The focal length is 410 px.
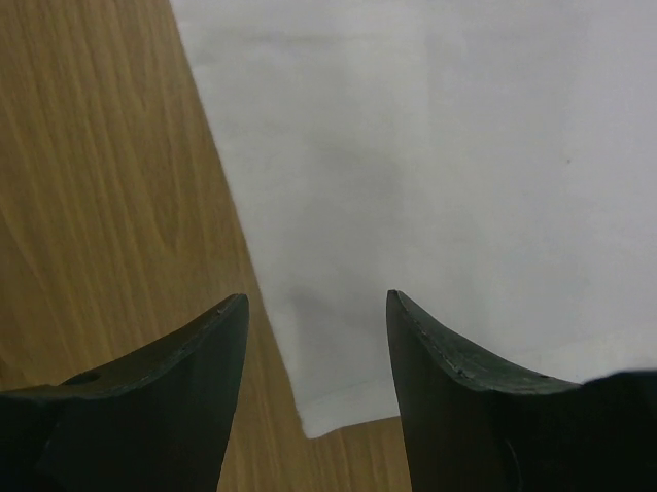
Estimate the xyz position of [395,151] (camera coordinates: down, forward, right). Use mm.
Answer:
(-42, 184, 30)

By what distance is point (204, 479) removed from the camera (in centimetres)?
9.7

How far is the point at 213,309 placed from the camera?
12.5cm

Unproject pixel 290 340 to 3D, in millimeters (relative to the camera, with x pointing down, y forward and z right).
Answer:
(48, 207, -19)

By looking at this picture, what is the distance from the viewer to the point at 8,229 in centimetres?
20.1

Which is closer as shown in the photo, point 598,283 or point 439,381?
point 439,381

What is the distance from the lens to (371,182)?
0.187 m

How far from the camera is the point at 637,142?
6.98 inches

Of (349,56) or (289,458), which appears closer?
(349,56)

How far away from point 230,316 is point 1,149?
6.25 inches

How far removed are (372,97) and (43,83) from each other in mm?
149

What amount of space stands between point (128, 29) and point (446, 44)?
13.9cm

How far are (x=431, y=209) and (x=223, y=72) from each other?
0.367 ft

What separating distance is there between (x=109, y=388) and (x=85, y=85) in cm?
16.9

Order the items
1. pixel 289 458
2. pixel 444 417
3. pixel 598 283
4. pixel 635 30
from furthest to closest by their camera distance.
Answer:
pixel 289 458
pixel 598 283
pixel 635 30
pixel 444 417

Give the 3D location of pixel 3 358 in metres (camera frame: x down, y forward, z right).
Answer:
(0.061, 0.217, -0.175)

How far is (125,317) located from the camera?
20.9 centimetres

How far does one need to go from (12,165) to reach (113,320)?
8.8cm

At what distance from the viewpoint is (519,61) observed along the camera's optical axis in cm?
17.3

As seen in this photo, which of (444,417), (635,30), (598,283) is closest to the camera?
(444,417)

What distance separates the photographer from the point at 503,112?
177 millimetres

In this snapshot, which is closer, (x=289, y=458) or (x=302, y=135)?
(x=302, y=135)

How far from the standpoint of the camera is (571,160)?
18.0 cm
